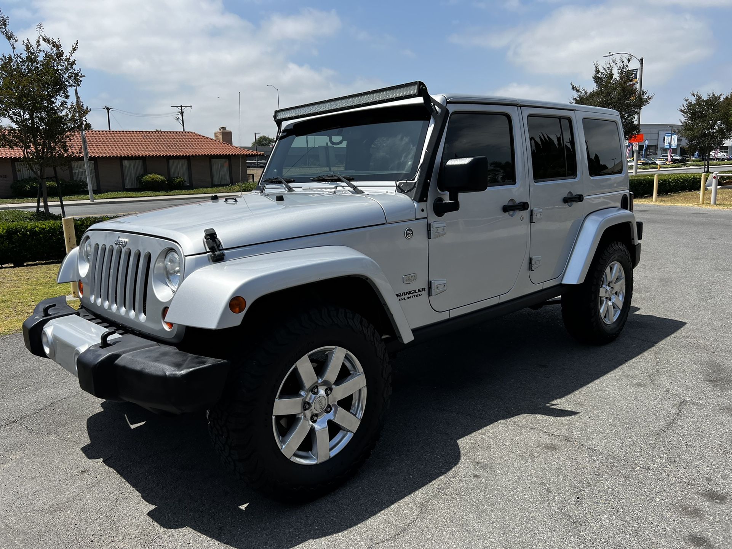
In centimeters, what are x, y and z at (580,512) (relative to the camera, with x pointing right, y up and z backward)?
(102, -113, -266)

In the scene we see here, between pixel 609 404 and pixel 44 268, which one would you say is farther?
pixel 44 268

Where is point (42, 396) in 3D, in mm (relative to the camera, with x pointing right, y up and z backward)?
(-2450, -922, -4238)

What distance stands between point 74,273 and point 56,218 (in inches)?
579

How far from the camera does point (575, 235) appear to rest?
4668mm

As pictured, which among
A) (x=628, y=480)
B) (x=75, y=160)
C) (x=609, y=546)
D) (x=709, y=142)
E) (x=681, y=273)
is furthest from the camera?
(x=709, y=142)

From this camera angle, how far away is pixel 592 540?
2465mm

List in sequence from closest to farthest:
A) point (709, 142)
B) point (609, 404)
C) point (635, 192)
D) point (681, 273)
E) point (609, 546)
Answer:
point (609, 546)
point (609, 404)
point (681, 273)
point (635, 192)
point (709, 142)

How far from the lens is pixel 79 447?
3469 millimetres

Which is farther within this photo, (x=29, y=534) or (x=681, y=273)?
(x=681, y=273)

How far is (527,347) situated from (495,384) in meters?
1.03

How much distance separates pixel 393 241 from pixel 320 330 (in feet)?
2.57

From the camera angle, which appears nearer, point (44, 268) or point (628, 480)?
point (628, 480)

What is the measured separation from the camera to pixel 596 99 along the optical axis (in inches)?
1065

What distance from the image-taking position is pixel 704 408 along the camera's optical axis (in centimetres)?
376

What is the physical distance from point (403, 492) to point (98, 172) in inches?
1593

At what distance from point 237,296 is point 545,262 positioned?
112 inches

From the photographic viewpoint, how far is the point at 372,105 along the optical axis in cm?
372

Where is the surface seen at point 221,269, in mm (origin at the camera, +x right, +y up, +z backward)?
(-646, 21, -2500)

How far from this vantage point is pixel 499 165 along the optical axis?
13.0 ft

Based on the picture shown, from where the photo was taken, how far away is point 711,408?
3.76 m

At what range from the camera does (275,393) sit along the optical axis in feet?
8.44

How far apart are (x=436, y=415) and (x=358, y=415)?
0.99 metres
